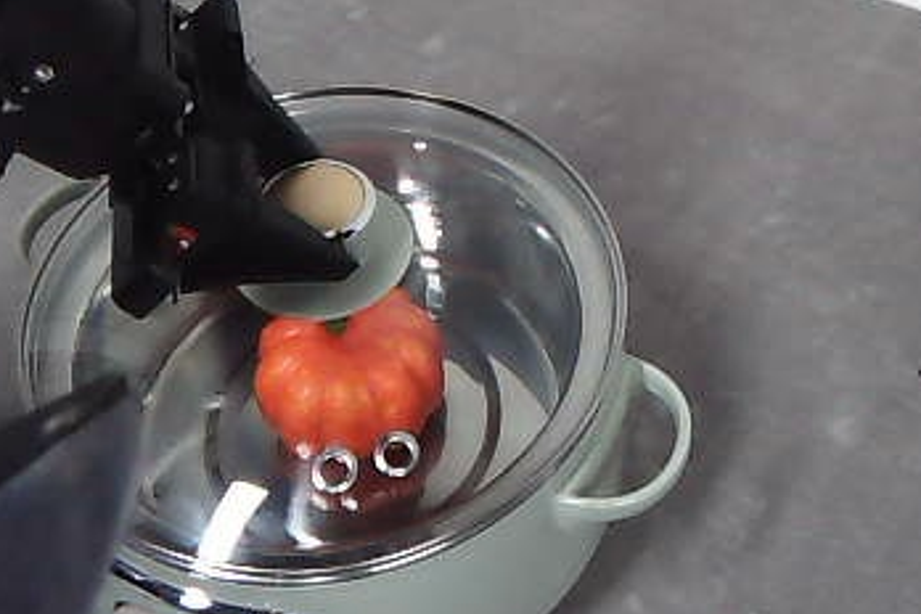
L/R of the orange pumpkin at pixel (345, 371) w.r.t. gripper	left
approach-axis distance from the fingertips to the lid at pixel (514, 255) (mm)	391
the pot at pixel (482, 604) alignment move from the gripper's centerline (mm; count right and down as positive)	(-28, 243)
end effector approach offset of the pot at pixel (482, 604) (mm)	248
fingers to the orange pumpkin at pixel (345, 371) forward along the gripper's pointing direction (mm)	315
hand lateral shift for the lid at pixel (514, 255) (mm; use signs: + is right)	-19
